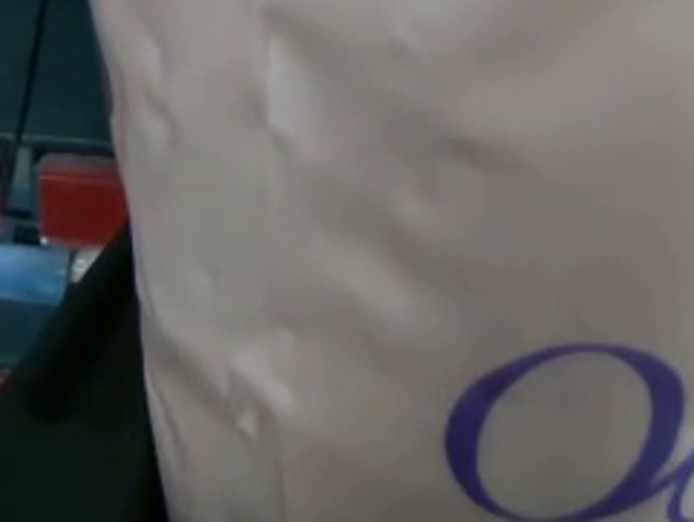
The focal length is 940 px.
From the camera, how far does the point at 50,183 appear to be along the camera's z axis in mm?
378

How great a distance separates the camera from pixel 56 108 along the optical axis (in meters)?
0.386

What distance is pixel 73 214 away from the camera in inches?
15.32

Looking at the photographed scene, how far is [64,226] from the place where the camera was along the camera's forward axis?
39.3 cm

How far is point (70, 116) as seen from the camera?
38.7 cm
